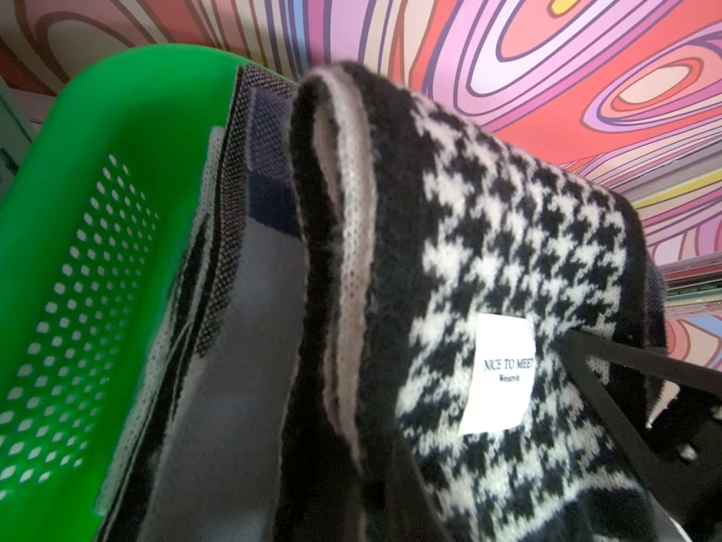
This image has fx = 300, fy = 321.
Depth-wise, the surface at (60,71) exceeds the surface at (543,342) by 6.3 centimetres.
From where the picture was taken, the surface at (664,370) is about 15.2 centimetres away.
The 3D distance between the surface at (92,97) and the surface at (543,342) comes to 23.1 centimetres.
